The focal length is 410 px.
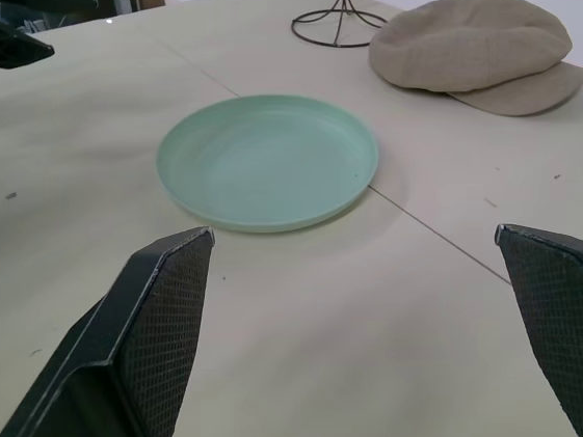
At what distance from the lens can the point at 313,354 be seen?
245mm

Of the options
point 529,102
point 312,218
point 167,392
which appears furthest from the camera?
point 529,102

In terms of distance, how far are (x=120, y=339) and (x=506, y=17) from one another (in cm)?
60.7

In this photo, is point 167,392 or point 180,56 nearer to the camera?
point 167,392

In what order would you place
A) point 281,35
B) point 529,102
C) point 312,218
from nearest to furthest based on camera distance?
point 312,218, point 529,102, point 281,35

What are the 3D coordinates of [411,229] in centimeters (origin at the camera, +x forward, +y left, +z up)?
(32.3, -9.4, -0.9)

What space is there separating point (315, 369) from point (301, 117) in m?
0.277

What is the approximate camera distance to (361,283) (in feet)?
0.933

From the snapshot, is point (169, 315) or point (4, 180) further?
point (4, 180)

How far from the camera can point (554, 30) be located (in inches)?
19.14

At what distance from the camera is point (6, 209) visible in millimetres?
343

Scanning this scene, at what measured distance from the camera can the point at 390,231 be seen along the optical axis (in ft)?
1.055

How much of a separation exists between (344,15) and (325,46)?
0.142m

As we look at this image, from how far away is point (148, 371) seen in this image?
0.212 feet

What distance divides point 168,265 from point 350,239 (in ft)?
0.820

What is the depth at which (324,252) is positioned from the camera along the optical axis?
30.6cm

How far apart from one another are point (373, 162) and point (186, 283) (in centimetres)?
30.2

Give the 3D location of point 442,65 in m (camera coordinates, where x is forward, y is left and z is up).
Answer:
(0.465, -0.173, 0.175)

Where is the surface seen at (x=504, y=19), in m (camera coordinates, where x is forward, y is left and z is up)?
(0.511, -0.270, 0.253)

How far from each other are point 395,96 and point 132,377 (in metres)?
0.482

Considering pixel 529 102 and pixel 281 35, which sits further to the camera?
pixel 281 35

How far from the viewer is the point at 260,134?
1.379 feet

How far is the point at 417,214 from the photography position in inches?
13.23
